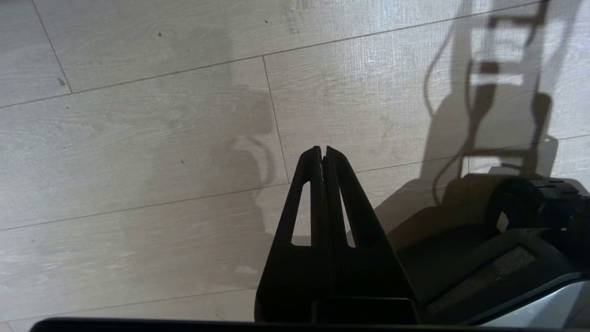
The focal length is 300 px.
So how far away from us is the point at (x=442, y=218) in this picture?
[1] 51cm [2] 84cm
1

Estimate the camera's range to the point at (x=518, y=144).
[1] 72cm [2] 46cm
2

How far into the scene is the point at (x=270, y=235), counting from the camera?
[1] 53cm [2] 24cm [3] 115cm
1

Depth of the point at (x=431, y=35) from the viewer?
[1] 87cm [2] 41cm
2

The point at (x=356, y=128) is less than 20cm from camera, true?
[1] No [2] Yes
1

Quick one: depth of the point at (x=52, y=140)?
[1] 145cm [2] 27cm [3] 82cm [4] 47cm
4

